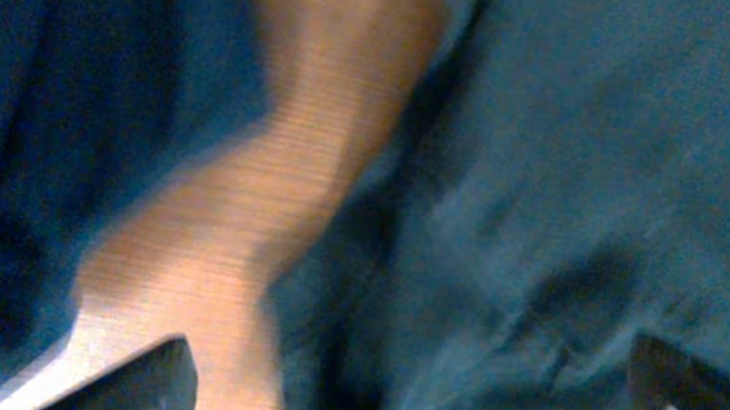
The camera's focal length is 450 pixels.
Operator: i need the depth for the navy garment at pixel <603, 194>
Answer in a sentence.
Robot: The camera is 169 millimetres from the navy garment at pixel <603, 194>.
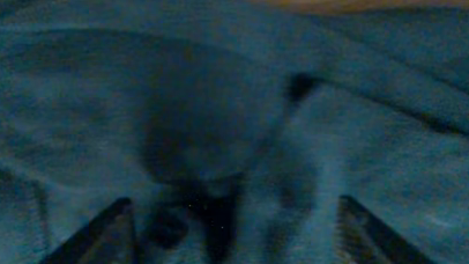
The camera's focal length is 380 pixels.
Operator: i need the depth for the navy garment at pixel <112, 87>
Tell me briefly.
Robot: The camera is 98 millimetres from the navy garment.
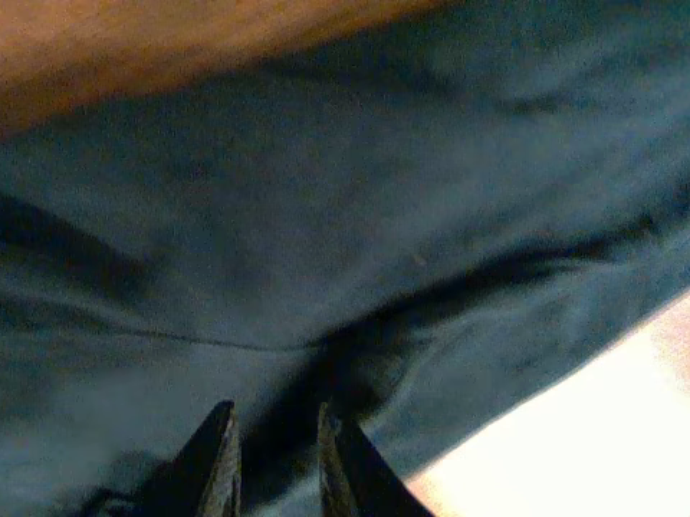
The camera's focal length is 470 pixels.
Operator: i need the depth for the black cloth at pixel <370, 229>
Tell me briefly.
Robot: The camera is 153 millimetres from the black cloth.
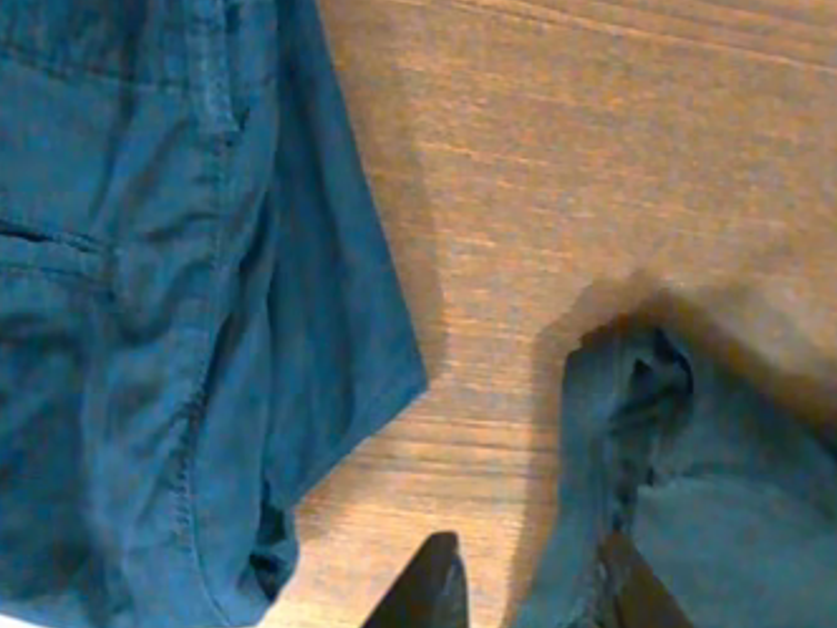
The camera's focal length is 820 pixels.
Operator: i need the depth for the dark cloth at pixel <69, 334>
Answer in a sentence.
Robot: The camera is 263 millimetres from the dark cloth at pixel <69, 334>.
